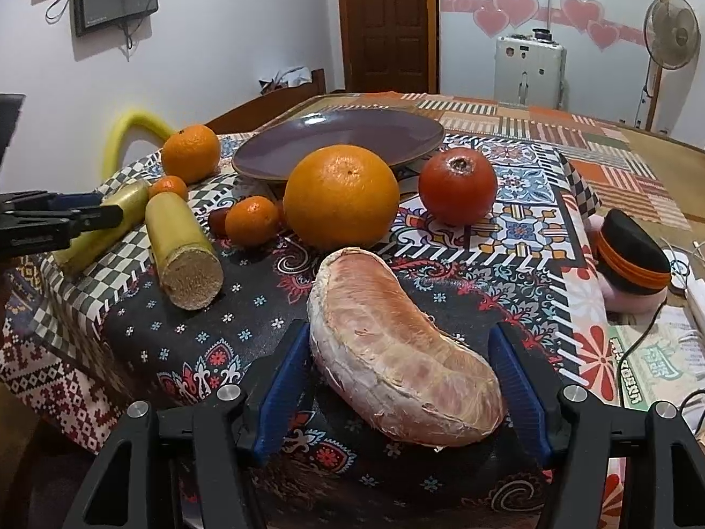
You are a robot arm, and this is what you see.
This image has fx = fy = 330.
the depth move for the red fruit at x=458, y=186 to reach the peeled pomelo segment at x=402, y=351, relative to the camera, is closer
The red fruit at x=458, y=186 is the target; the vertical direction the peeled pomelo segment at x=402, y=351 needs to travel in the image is up.
